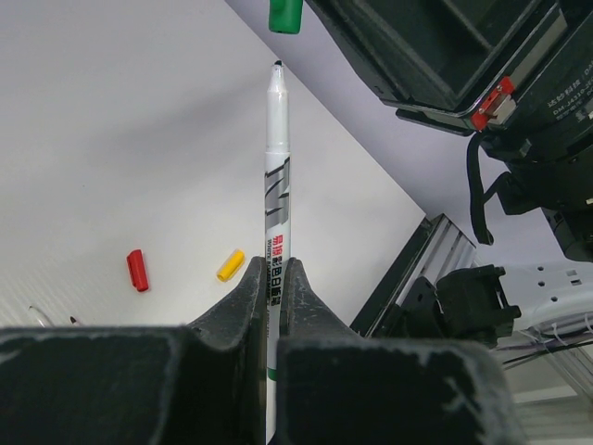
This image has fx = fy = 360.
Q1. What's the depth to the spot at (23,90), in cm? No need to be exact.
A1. 40 cm

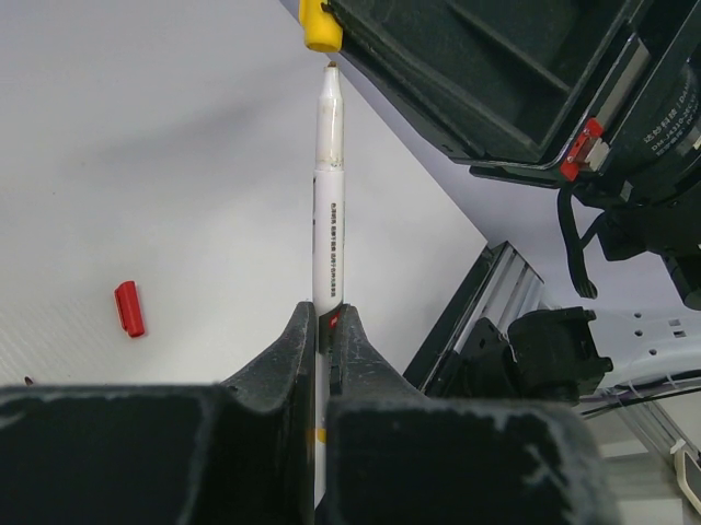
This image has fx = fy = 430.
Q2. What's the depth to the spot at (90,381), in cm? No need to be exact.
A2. 28 cm

